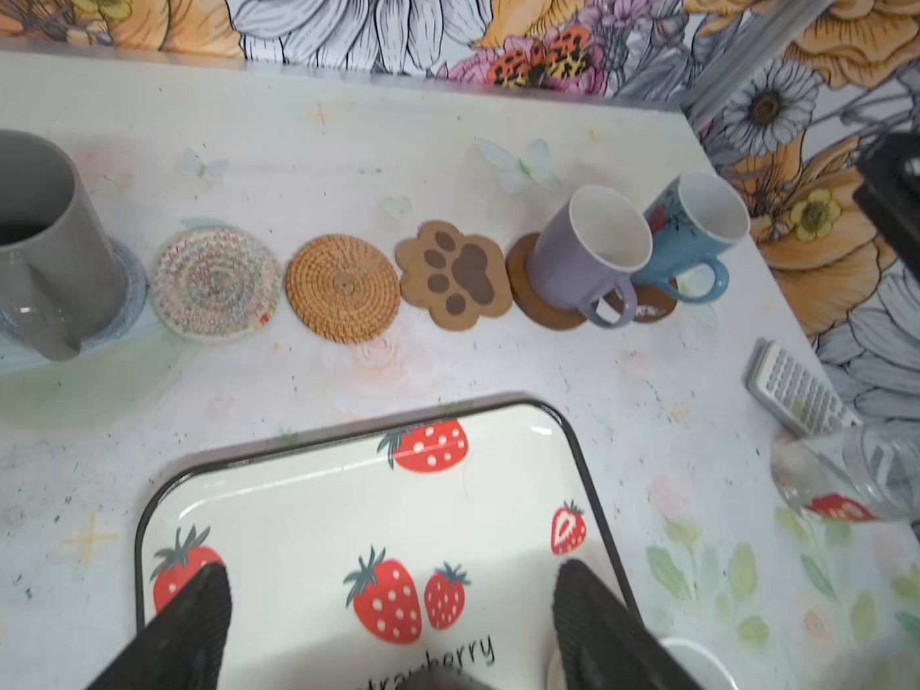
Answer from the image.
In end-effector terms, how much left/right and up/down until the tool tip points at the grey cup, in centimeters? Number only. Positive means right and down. -26.5, -1.1
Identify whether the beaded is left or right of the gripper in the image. left
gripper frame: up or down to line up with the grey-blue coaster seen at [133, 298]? down
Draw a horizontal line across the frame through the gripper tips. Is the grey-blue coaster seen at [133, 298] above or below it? above
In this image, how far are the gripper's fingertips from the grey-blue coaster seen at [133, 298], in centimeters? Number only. 35.1
